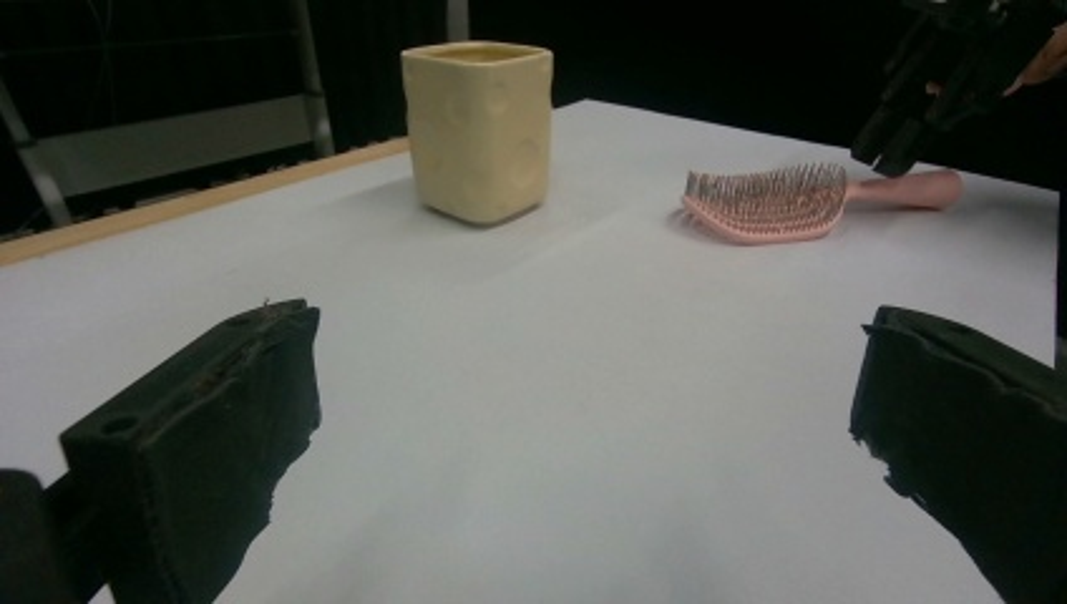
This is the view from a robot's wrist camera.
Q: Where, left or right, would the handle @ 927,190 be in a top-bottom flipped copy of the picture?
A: right
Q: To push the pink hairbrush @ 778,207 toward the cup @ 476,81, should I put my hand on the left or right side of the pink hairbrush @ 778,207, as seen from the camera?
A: right
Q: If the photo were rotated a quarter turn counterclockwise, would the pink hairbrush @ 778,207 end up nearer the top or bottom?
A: top
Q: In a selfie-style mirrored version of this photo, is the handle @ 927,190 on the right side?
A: no
